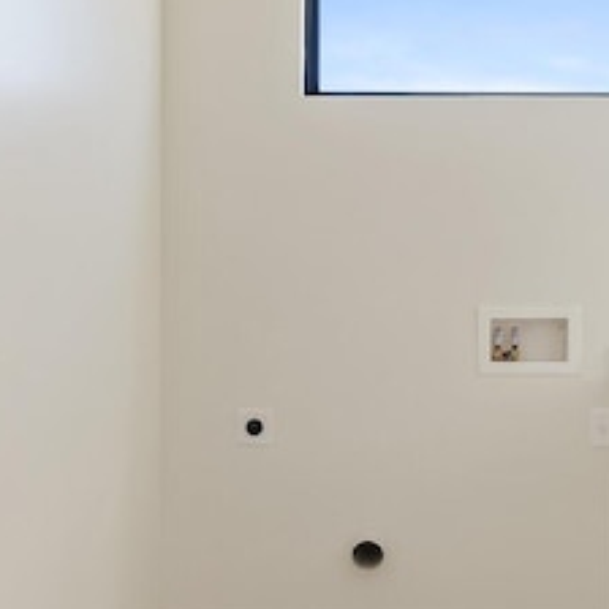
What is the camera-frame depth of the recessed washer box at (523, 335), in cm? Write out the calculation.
Edges: (478, 339), (582, 339)
Actual span across the line of sight ≈ 31.2 cm
Span in pixels = 582 − 478 = 104 px
Focal length ≈ 1160 px
Depth = focal length × actual span / span in pixels = 1160 × 31.2 / 104 = 348.0 cm
